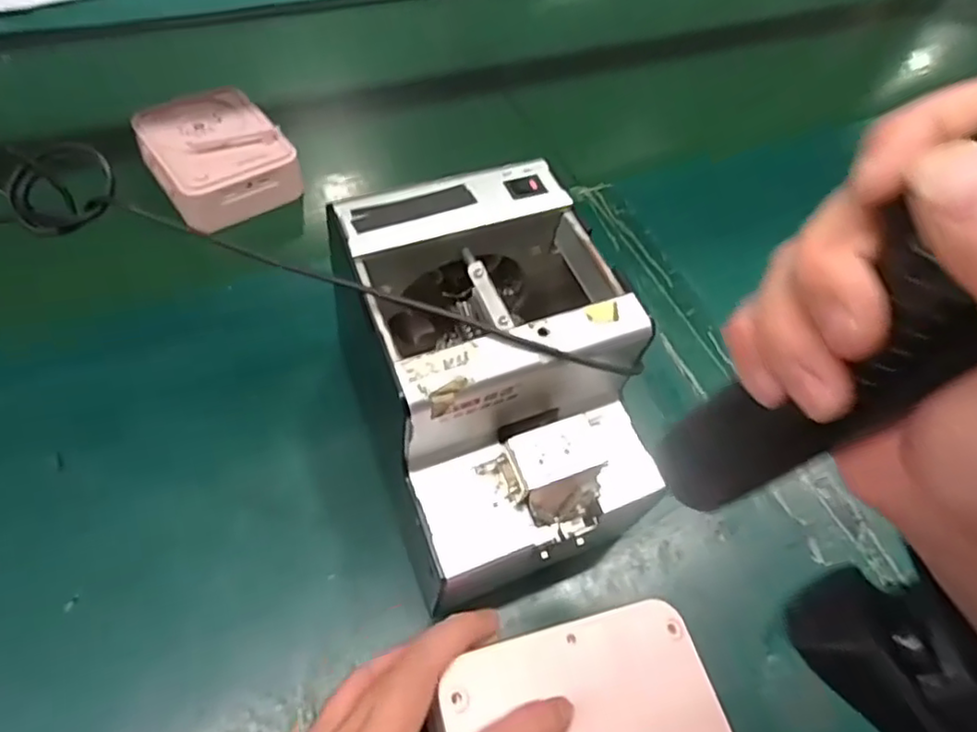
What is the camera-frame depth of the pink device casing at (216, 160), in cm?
54.3
